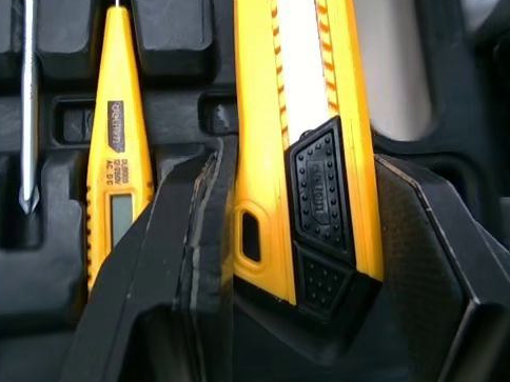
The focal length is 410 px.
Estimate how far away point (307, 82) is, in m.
0.095
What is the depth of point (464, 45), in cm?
13.5
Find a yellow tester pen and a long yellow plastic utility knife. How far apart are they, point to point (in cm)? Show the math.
Yellow tester pen: pixel (119, 162), depth ≈ 11.0 cm
Long yellow plastic utility knife: pixel (309, 253), depth ≈ 8.5 cm
Difference in the image plane ≈ 5.2 cm
Depth difference = 11.0 − 8.5 = 2.5 cm
Straight-line distance = √(difference in the image plane² + depth difference²) = √(5.2² + 2.5²) = 5.8 cm
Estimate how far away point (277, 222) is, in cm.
8.8
